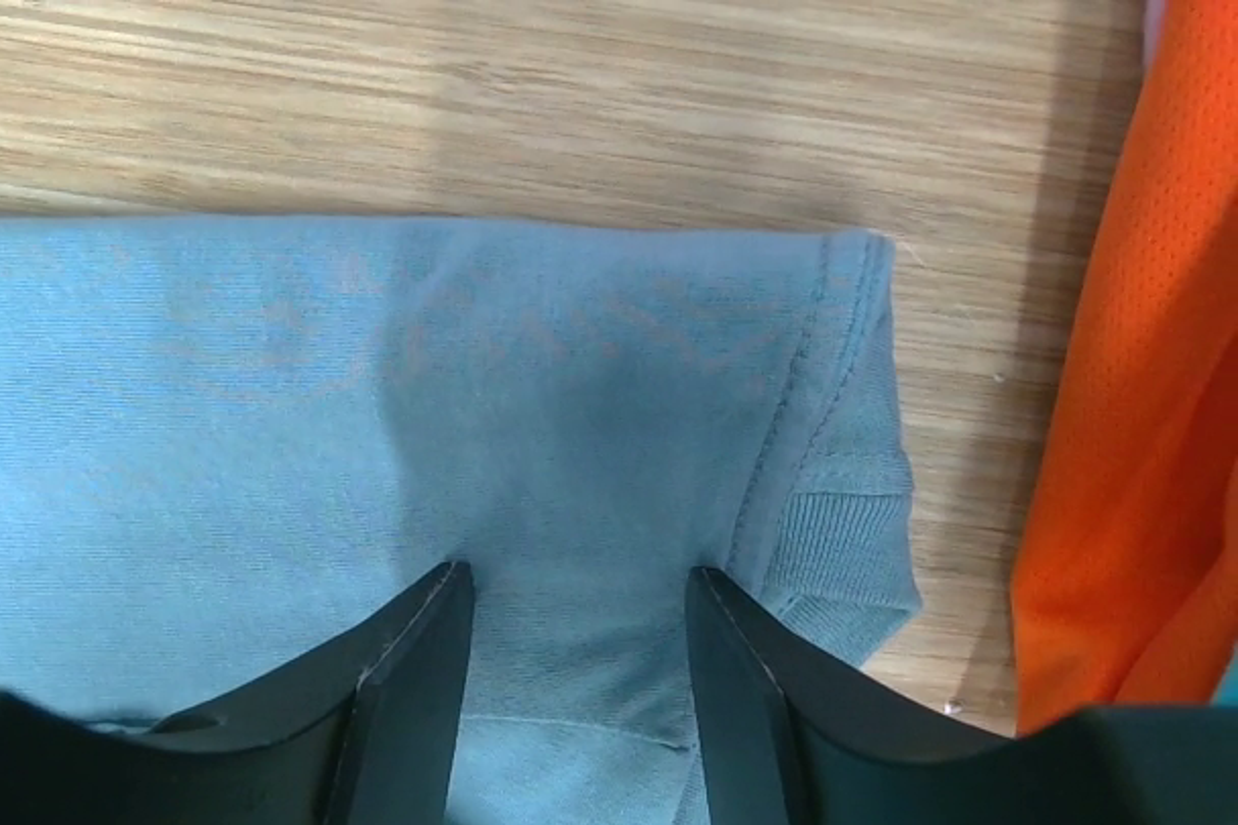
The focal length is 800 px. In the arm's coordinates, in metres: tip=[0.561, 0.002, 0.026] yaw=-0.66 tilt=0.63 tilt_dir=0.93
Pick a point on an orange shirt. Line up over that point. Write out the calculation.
Orange shirt: pixel (1137, 367)
Going straight down, the gripper lands at: (575, 576)
Error right in the picture ≈ 0.087 m
Error up in the picture ≈ 0.042 m
Picture right, in the arm's axes = (cos(yaw), sin(yaw)) = (cos(-0.66), sin(-0.66)) = (0.790, -0.613)
Picture up, in the arm's axes = (-sin(yaw), cos(yaw)) = (0.613, 0.790)
Move = error right × picture right + error up × picture up = 0.087 × (0.790, -0.613) + 0.042 × (0.613, 0.790) = (0.094, -0.020) m
Target = tip + move = (0.561, 0.002) + (0.094, -0.020) = (0.655, -0.018) m
Distance to move = √(0.094² + (-0.020)²) = 0.096 m
Lined up to begin with (within 0.02 m)? 0.096 ≥ 0.02, so no
